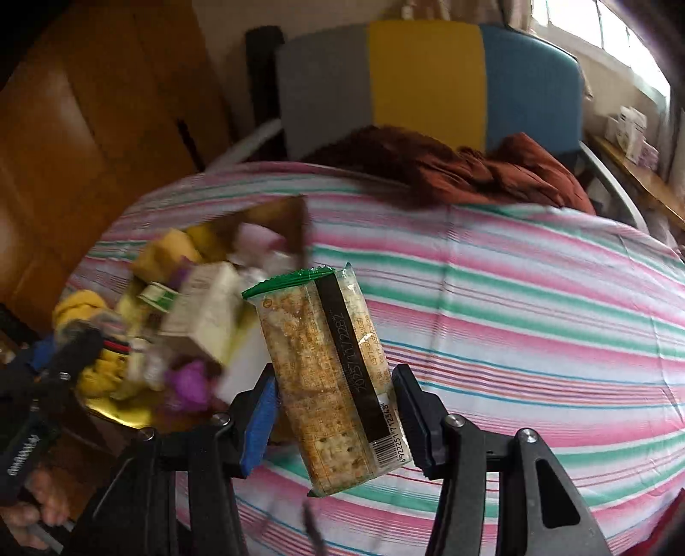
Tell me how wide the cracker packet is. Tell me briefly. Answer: Around 47 mm, I'd say.
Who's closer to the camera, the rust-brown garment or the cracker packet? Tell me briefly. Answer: The cracker packet.
